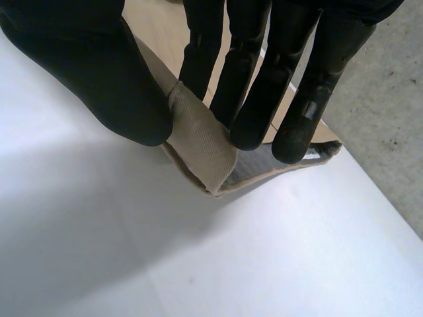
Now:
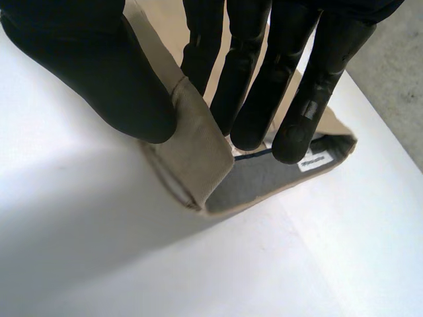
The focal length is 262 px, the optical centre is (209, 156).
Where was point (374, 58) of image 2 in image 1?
[347, 99]
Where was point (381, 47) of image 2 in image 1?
[353, 87]
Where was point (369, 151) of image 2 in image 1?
[359, 220]
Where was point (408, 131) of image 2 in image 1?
[395, 184]
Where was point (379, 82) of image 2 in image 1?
[355, 127]
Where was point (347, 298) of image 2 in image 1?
out of view
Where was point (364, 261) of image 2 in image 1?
out of view
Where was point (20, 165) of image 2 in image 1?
out of view
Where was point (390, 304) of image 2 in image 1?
out of view
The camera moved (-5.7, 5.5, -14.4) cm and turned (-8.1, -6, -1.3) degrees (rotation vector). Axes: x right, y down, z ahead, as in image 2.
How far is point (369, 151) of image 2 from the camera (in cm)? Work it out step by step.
Match in image 1: (359, 220)
Lens distortion: small
Corrected for the turn = (359, 220) rotated by (8.1, 6, 1.3) degrees = (392, 189)
Disparity in y = 189 - 151 = 38 px
Pixels from centre = 189 - 156 = 33 px
Depth = (focal length × move down - pixels from centre × move ahead) / disparity = (262 × 5.5 - 33 × (-14.4)) / 38 = (1441 - (-475.2)) / 38 = 1916.2 / 38 = 50.4 cm
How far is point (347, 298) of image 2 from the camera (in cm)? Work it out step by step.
Match in image 1: out of view, so can't triangulate
Depth ≈ 25.3 cm
